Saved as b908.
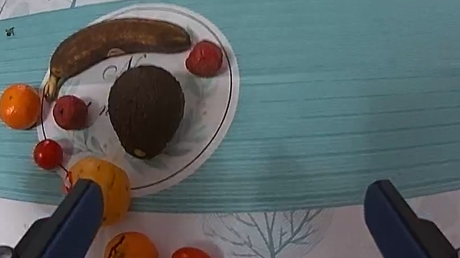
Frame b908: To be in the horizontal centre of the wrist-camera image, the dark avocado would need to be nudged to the right.
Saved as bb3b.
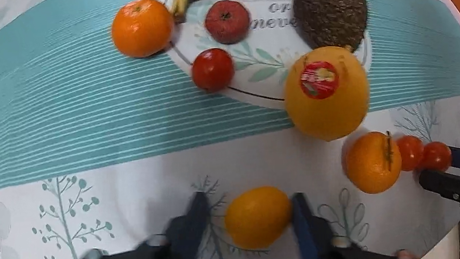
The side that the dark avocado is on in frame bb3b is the right.
